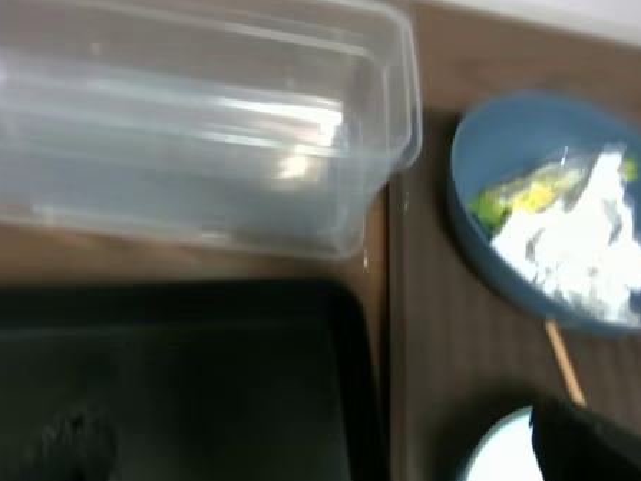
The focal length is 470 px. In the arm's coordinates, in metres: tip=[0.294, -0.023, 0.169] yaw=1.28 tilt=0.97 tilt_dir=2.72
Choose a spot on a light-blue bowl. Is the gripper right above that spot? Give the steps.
Light-blue bowl: at (525, 125)
Going straight down, the gripper lands at: (252, 475)
Gap right in the image ≈ 0.195 m
Gap up in the image ≈ 0.258 m
Image right, in the arm's axes = (cos(yaw), sin(yaw)) = (cos(1.28), sin(1.28)) = (0.287, 0.958)
Image up, in the arm's axes = (-sin(yaw), cos(yaw)) = (-0.958, 0.287)
Move = gap right × image right + gap up × image up = 0.195 × (0.287, 0.958) + 0.258 × (-0.958, 0.287) = (-0.191, 0.261) m
Goal = tip + move = (0.294, -0.023) + (-0.191, 0.261) = (0.103, 0.238) m
Length of the move = √((-0.191)² + 0.261²) = 0.323 m
Lined up (within 0.02 m)? 0.323 ≥ 0.02, so no
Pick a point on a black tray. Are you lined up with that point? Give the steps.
Black tray: at (228, 363)
Going straight down, the gripper lands at: (252, 475)
Gap right in the image ≈ -0.019 m
Gap up in the image ≈ 0.059 m
Image right, in the arm's axes = (cos(yaw), sin(yaw)) = (cos(1.28), sin(1.28)) = (0.287, 0.958)
Image up, in the arm's axes = (-sin(yaw), cos(yaw)) = (-0.958, 0.287)
Move = gap right × image right + gap up × image up = -0.019 × (0.287, 0.958) + 0.059 × (-0.958, 0.287) = (-0.062, -0.001) m
Goal = tip + move = (0.294, -0.023) + (-0.062, -0.001) = (0.232, -0.024) m
Length of the move = √((-0.062)² + (-0.001)²) = 0.062 m
Lined up (within 0.02 m)? 0.062 ≥ 0.02, so no
